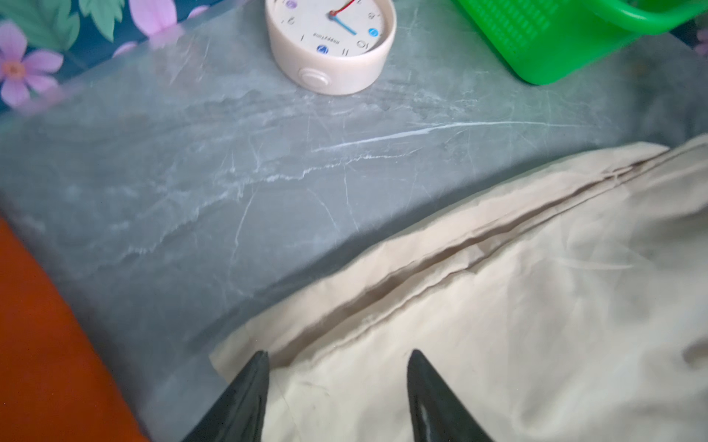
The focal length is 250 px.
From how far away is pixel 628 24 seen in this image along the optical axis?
0.20m

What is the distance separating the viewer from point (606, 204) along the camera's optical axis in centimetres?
23.2

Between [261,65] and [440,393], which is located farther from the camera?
[261,65]

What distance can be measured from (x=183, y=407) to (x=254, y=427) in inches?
4.54

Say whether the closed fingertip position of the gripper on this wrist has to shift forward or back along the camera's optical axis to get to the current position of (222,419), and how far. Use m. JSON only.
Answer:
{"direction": "back", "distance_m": 0.031}

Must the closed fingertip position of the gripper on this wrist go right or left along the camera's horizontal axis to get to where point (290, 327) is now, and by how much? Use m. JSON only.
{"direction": "left", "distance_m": 0.033}

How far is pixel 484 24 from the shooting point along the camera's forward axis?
0.29 metres

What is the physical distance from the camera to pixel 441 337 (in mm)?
182

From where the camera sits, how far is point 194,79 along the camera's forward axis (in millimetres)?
231

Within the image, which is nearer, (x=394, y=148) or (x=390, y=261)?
(x=390, y=261)

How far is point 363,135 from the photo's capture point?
0.24 meters

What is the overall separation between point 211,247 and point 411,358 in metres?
0.16

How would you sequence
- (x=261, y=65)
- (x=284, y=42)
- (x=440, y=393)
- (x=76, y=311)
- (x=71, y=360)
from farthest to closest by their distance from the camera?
(x=261, y=65) > (x=284, y=42) > (x=76, y=311) > (x=71, y=360) > (x=440, y=393)

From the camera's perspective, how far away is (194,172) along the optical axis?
20.5cm

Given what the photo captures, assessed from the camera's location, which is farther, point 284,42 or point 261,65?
point 261,65

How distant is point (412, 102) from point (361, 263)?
177 mm

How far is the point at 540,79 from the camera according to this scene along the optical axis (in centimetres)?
27.9

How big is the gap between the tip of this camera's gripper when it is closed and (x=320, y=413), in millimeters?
92

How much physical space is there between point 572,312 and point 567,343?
0.072ft

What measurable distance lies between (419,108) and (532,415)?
0.26m

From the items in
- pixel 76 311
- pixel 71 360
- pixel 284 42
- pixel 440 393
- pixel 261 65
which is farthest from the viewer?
pixel 261 65

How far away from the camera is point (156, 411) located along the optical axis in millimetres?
155

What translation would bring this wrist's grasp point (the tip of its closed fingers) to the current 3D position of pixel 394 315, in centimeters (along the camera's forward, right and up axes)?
(8.1, 3.9, -1.0)

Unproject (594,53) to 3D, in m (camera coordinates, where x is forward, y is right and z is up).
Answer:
(0.240, 0.247, 0.154)

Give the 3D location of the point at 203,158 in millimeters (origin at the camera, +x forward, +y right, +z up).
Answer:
(209, -115, 51)

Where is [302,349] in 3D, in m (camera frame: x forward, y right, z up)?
(0.167, -0.025, -0.080)

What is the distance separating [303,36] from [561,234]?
28.3 centimetres
